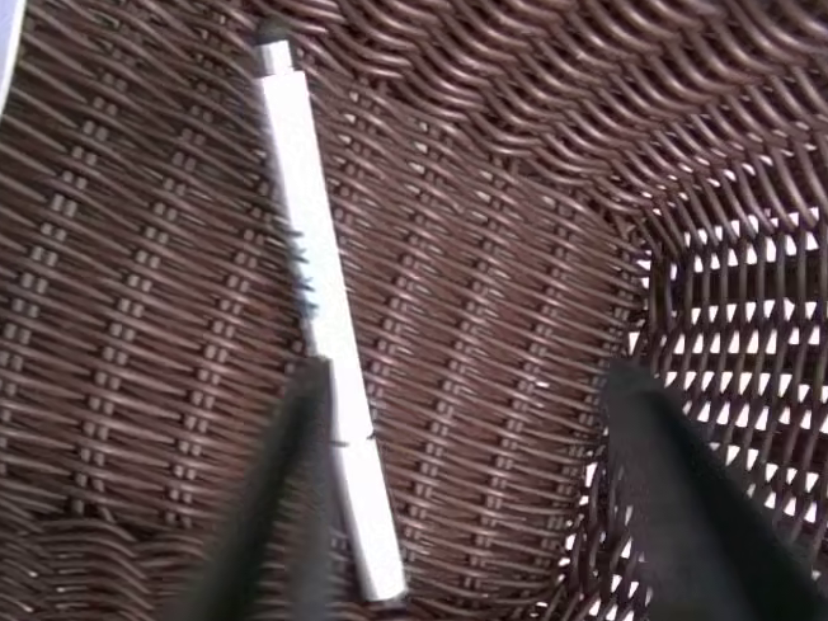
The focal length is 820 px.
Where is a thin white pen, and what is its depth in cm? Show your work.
Location: (329, 321)
Edge pixels: (272, 42), (384, 601)
Span in the image = √((384 − 272)² + (601 − 42)²) = 570 px
Physical span ≈ 14.2 cm
Distance = focal length × physical span ÷ span in the image = 820 × 14.2 ÷ 570 = 20.4 cm
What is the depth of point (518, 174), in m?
0.240
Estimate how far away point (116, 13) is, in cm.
18.9
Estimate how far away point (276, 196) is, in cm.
20.2
